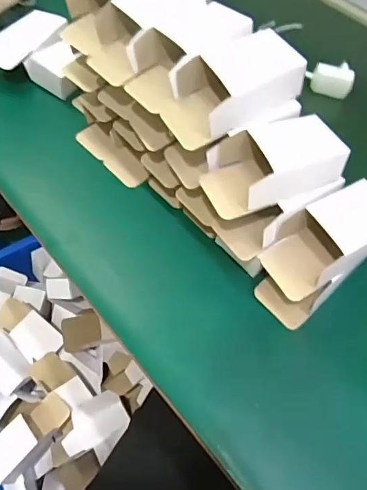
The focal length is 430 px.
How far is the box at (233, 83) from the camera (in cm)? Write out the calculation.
Opposite edges: (163, 121), (297, 51)
Actual size ≈ 15.9 cm
Apparent size = √((297 - 163)² + (121 - 51)²) = 151 px
Distance from the camera = focal length × actual size / apparent size = 430 × 15.9 / 151 = 45.3 cm
